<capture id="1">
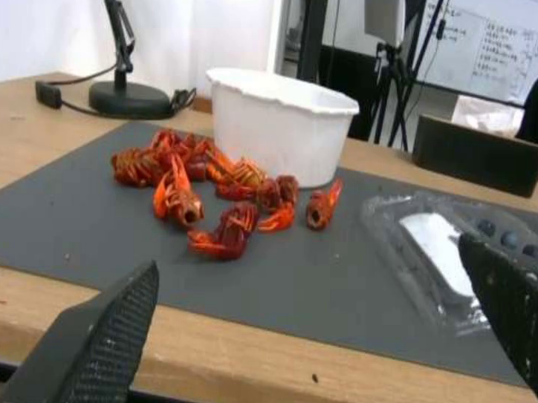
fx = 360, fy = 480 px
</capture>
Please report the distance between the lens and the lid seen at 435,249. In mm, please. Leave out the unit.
352
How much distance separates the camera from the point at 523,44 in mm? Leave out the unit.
2400
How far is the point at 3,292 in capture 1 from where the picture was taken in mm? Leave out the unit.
248
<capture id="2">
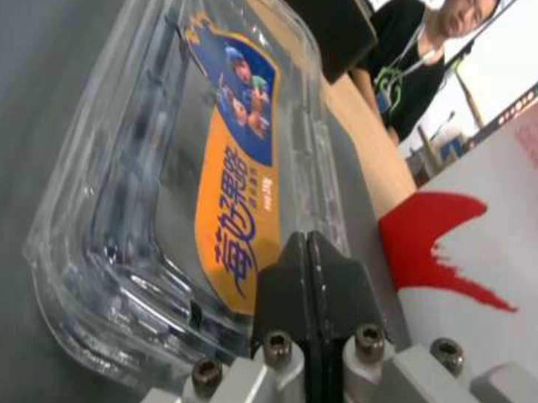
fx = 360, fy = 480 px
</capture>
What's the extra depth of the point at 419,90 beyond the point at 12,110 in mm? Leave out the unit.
1747
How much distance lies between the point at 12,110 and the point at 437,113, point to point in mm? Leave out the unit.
3075
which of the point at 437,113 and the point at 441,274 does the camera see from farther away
point at 437,113
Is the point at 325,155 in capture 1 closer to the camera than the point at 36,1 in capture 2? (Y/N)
N.
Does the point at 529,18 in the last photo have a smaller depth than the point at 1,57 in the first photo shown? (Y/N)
N.
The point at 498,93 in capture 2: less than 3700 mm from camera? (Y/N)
Y.
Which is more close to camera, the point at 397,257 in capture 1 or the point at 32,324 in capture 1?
point at 32,324 in capture 1
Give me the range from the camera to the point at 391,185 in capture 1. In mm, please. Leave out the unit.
595
